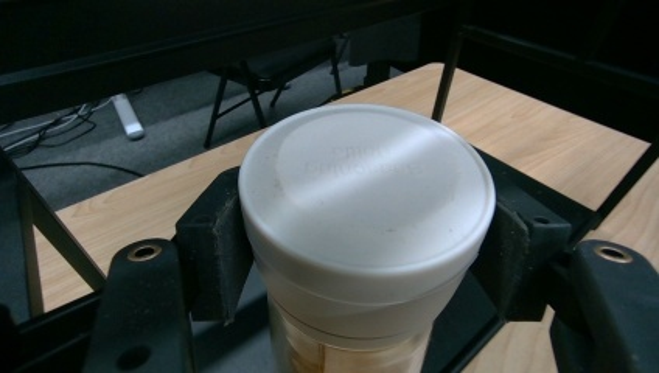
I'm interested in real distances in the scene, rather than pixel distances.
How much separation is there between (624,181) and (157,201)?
43.7 cm

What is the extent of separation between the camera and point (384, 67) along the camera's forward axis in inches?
58.54

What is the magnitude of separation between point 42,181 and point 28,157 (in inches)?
8.04

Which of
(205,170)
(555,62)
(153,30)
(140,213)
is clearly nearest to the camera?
(153,30)

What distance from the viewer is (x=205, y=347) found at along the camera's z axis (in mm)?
227

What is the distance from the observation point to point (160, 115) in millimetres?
1664

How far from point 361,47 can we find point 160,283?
148.9 cm

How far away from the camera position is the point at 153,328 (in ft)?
0.165

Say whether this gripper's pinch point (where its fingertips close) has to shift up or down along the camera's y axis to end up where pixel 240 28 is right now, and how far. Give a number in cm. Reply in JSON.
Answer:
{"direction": "up", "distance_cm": 9.9}

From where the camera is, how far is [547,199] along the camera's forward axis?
33.1 cm

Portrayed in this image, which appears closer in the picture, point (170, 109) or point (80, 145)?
point (80, 145)

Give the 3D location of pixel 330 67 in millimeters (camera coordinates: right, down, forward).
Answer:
(14, -722, 2053)

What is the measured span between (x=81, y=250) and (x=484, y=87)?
565mm

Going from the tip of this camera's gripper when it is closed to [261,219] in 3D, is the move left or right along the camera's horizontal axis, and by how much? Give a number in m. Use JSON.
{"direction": "left", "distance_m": 0.023}

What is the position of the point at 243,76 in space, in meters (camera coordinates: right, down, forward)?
(-0.268, -0.345, 1.065)

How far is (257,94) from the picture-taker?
3.598 feet

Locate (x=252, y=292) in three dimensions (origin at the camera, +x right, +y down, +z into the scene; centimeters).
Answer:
(-5.8, 8.2, 25.8)

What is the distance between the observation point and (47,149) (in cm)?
144.5

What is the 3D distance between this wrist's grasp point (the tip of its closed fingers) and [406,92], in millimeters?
459

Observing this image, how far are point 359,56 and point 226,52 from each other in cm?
133.9

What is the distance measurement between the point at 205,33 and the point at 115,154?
1492mm

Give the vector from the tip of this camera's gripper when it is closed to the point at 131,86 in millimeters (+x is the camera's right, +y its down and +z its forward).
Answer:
(-115, -60, 65)

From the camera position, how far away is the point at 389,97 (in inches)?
20.40

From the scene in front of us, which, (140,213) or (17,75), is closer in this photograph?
(17,75)

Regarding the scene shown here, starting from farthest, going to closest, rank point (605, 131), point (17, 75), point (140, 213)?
point (605, 131)
point (140, 213)
point (17, 75)

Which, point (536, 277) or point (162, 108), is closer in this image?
point (536, 277)

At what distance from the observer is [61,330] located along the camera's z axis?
2.43 inches
